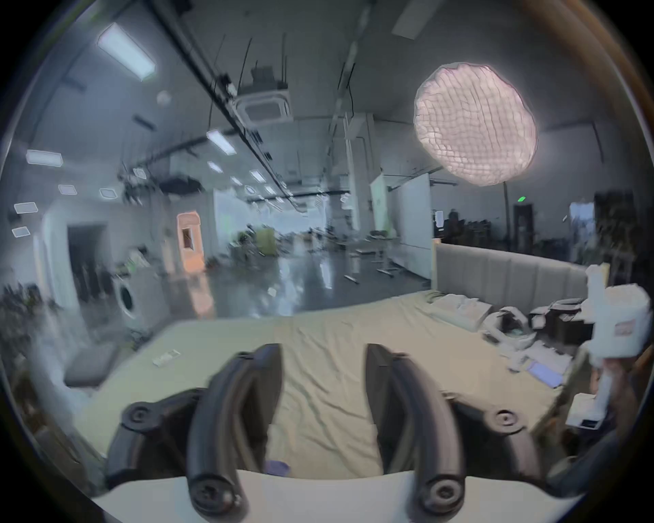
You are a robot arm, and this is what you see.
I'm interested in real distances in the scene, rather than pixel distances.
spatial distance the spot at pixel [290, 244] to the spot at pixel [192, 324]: 6.1 m.
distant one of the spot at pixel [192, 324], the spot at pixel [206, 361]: The spot at pixel [192, 324].
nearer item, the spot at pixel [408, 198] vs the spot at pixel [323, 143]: The spot at pixel [408, 198].
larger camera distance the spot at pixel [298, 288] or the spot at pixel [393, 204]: The spot at pixel [393, 204].
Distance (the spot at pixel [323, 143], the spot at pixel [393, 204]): 4.8 m.
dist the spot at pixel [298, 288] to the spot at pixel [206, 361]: 2.7 m.
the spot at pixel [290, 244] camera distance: 7.0 m.
